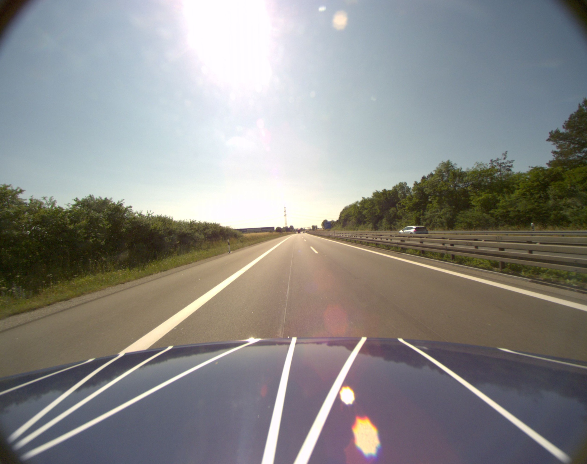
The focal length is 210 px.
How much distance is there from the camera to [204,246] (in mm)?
19269

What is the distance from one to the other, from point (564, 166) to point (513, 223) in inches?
280

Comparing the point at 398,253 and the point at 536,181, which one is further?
the point at 536,181

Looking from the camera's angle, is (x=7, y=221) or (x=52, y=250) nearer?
(x=7, y=221)

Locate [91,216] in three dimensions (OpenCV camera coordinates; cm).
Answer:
(-891, -77, 905)

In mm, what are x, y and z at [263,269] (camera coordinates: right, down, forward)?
(-1388, 1560, 9212)

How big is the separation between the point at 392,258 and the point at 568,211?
2114cm

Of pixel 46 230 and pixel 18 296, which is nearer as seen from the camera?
pixel 18 296

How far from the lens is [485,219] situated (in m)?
26.5

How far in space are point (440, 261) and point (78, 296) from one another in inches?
516

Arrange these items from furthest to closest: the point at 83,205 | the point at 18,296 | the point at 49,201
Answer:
1. the point at 83,205
2. the point at 49,201
3. the point at 18,296

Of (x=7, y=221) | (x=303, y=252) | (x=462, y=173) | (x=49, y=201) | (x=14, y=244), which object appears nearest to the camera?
(x=7, y=221)

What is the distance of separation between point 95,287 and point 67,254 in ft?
8.06

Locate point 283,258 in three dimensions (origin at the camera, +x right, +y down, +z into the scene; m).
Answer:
(-0.71, 1.50, 12.98)

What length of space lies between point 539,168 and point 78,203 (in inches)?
1571

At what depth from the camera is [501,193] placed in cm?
2551

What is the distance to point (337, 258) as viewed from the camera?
1177 cm

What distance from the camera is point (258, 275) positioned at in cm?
802

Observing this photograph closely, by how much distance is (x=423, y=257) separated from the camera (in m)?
10.2

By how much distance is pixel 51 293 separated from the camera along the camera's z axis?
21.2 ft

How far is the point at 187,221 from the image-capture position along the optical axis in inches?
730

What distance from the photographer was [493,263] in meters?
6.25

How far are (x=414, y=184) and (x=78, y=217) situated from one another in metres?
50.9
